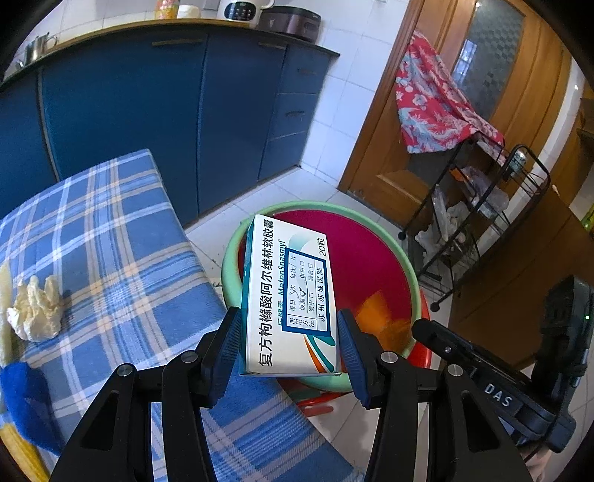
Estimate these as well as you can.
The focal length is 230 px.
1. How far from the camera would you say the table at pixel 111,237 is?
It's roughly 175 mm from the lens.
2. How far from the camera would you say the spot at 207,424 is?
It's roughly 109 mm from the lens.
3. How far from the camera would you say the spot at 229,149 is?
It's roughly 807 mm from the lens.
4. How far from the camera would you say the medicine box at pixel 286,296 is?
It's roughly 111 mm from the lens.
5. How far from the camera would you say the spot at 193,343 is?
It's roughly 143 mm from the lens.
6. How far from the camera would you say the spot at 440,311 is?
It's roughly 905 mm from the lens.
